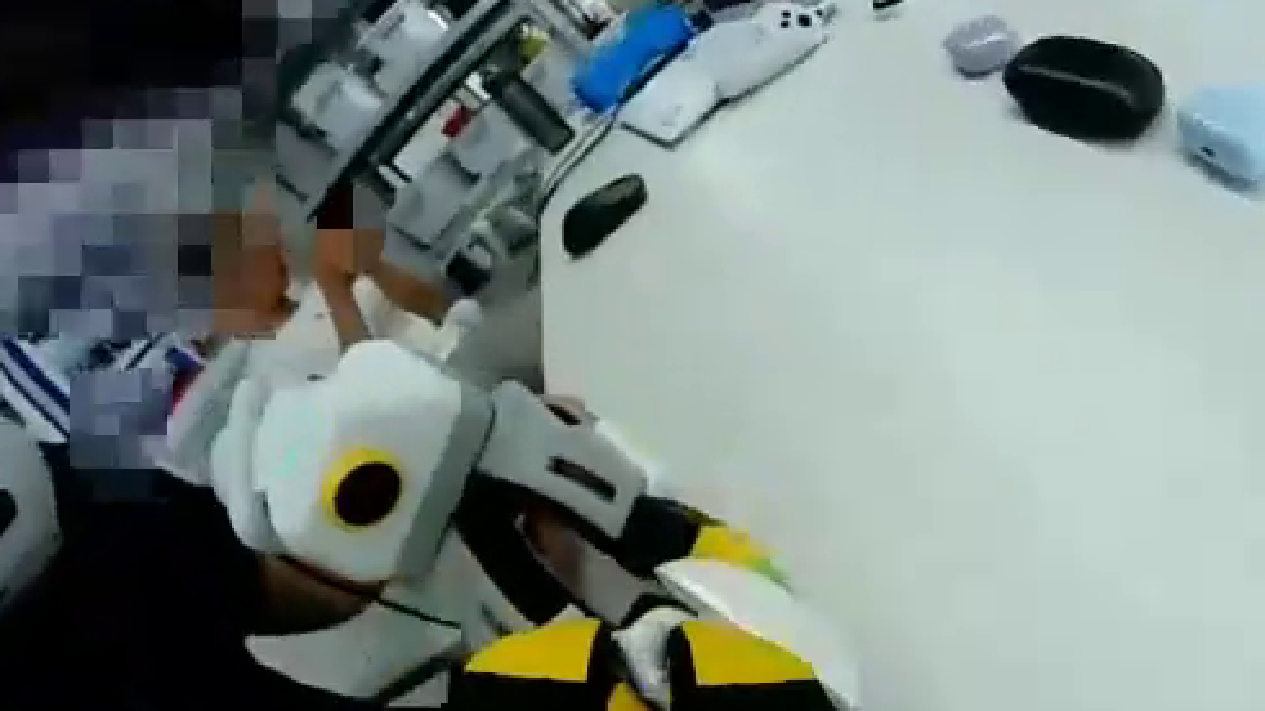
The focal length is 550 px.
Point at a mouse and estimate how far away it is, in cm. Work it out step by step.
Location: (596, 215)
Opposite edges: (566, 239), (642, 182)
Size in the image = sqrt((642 - 566)^2 + (239 - 182)^2) = 95 px
Physical size ≈ 8.9 cm
Depth = focal length * physical size / size in the image = 550 * 8.9 / 95 = 51.5 cm
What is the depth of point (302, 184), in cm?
229.6
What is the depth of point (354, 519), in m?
0.144
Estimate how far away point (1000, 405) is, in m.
0.152
